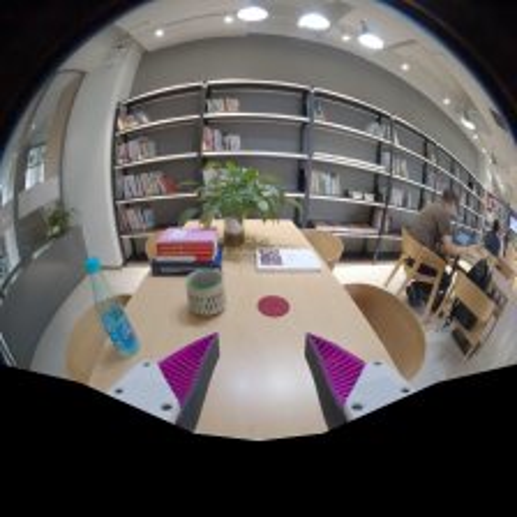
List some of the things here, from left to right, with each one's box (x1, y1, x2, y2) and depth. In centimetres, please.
1. blue plastic bottle: [85, 256, 138, 358], 28.8 cm
2. black metal bookshelf: [113, 78, 487, 261], 189.6 cm
3. wooden chair: [145, 231, 164, 261], 95.6 cm
4. dark blue book: [150, 245, 224, 275], 63.7 cm
5. ceramic cup: [187, 270, 226, 316], 54.4 cm
6. white book: [256, 247, 321, 272], 75.0 cm
7. red round coaster: [258, 295, 291, 316], 54.0 cm
8. wooden chair: [302, 228, 344, 270], 116.8 cm
9. wooden chair: [344, 284, 427, 381], 55.7 cm
10. wooden chair: [383, 228, 448, 321], 128.4 cm

